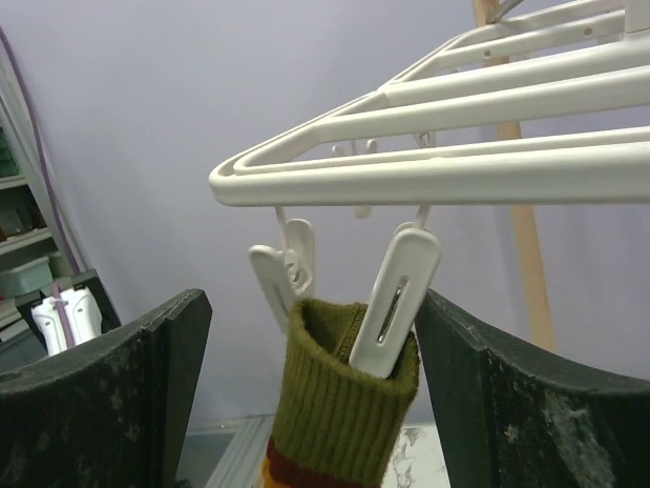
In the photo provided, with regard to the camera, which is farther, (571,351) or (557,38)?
(571,351)

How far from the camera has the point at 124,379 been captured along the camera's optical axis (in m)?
0.09

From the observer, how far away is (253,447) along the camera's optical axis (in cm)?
74.9

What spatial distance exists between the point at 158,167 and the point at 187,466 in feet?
1.78

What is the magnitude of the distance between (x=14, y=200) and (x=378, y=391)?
8.602ft

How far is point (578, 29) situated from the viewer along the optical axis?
0.30 metres

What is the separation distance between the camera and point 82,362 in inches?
3.17

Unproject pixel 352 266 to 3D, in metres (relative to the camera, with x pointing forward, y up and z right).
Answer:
(0.675, -0.037, 0.045)

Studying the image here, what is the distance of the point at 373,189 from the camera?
0.13 metres

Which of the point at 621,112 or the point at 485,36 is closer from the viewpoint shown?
the point at 485,36

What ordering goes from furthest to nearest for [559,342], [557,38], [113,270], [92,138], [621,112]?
[113,270]
[92,138]
[559,342]
[621,112]
[557,38]

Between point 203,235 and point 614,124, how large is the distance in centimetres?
63.8

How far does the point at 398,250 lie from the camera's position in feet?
0.39

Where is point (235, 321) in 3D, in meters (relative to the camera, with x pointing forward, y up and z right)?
(0.766, -0.144, -0.166)

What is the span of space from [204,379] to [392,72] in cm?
66.7

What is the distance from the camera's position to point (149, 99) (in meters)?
0.67

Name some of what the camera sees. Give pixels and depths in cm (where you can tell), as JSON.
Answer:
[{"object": "white hanger", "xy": [459, 178]}, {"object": "white clip", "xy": [397, 295], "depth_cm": 12.2}]

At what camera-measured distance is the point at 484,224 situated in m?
0.60
